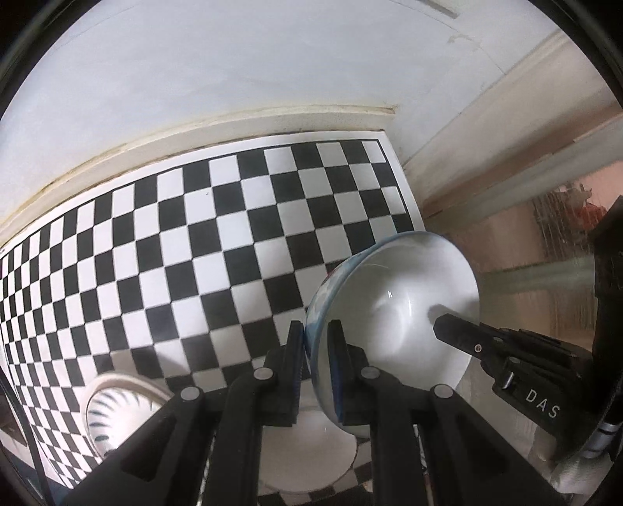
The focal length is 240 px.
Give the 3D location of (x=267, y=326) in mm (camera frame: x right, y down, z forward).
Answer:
(-51, 70, 269)

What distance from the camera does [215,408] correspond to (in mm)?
63

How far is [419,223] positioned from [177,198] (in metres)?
0.346

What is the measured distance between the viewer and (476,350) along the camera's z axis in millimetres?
115

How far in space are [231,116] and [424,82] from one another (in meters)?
0.280

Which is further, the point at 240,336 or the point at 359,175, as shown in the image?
the point at 359,175

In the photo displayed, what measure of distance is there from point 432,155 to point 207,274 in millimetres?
372

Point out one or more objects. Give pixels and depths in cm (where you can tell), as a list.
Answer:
- black-and-white checkered table (201, 241): 26.6 cm
- ribbed white dish (116, 413)
- plain white plate (311, 460)

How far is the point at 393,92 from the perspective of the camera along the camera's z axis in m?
0.268

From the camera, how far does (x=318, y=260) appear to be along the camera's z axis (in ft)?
0.967

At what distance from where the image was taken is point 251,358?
259 millimetres

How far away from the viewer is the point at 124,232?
0.793ft

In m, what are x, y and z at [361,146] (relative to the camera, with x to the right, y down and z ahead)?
(0.079, -0.190, 0.339)

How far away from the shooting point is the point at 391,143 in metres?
0.379

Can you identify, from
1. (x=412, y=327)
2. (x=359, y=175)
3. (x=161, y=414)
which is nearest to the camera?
(x=161, y=414)

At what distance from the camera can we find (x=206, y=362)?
0.805 feet

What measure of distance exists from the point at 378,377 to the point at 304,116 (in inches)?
13.04

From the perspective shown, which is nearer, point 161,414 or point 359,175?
point 161,414
